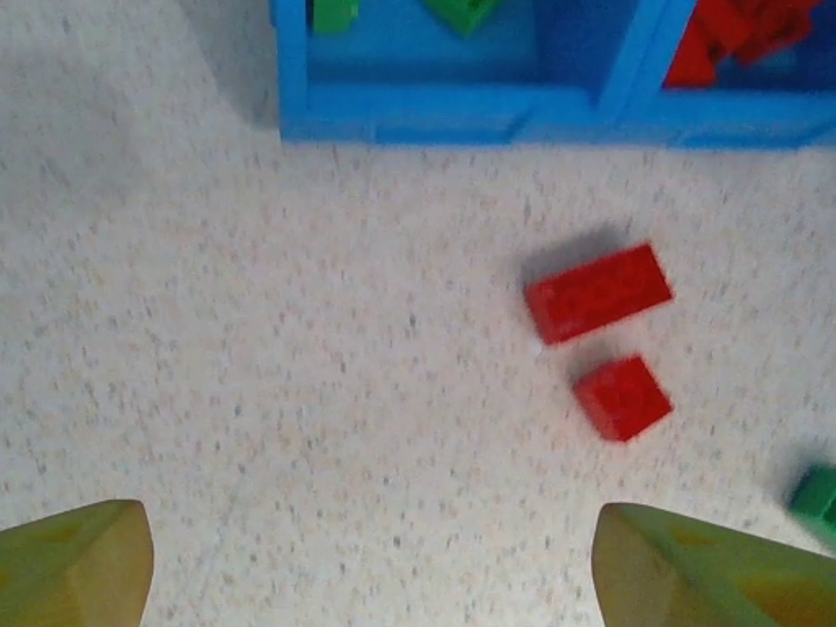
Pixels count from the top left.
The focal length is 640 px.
[request] From the camera's view, if the gripper moved a little leftward, would the space between it and the long red brick at x=598, y=291 get smaller or larger?
[reply] Larger
[request] To centre the long red brick at x=598, y=291 by extending the frame, which side should I extend, left or right?
[reply] Right
[request] Does a band rising from the image's bottom edge touch the small red brick at x=622, y=397 before it touches the long red brick at x=598, y=291?
[reply] Yes
